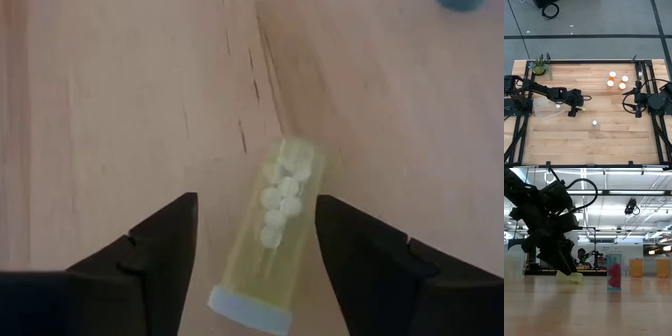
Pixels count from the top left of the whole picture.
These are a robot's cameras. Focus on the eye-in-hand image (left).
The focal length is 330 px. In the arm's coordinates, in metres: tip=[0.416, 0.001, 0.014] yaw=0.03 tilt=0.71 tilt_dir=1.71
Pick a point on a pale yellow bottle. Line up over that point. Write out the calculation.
Pale yellow bottle: pixel (279, 230)
Where the gripper would land: (264, 221)
Error right in the image ≈ 0.005 m
Error up in the image ≈ -0.003 m
Image right, in the arm's axes = (cos(yaw), sin(yaw)) = (cos(0.03), sin(0.03)) = (1.000, 0.030)
Image up, in the arm's axes = (-sin(yaw), cos(yaw)) = (-0.030, 1.000)
Move = error right × image right + error up × image up = 0.005 × (1.000, 0.030) + (-0.003) × (-0.030, 1.000) = (0.005, -0.003) m
Goal = tip + move = (0.416, 0.001) + (0.005, -0.003) = (0.421, -0.002) m
Distance to move = √(0.005² + (-0.003)²) = 0.006 m
Lined up already (within 0.02 m)? 0.006 < 0.02, so yes
